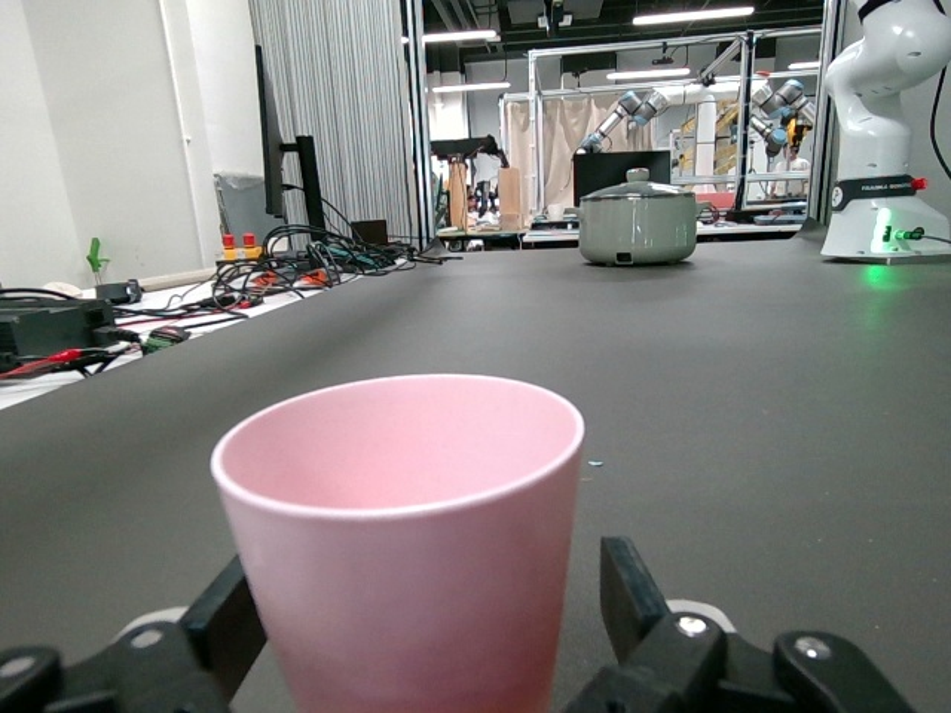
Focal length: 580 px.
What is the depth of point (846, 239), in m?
1.053
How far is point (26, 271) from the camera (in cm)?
239.0
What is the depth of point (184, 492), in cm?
27.8
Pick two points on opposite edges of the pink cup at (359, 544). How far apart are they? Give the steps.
Real size ≈ 6.0 cm
Endpoints: (238, 544), (568, 544)
Size in the image = 568 − 238 = 330 px
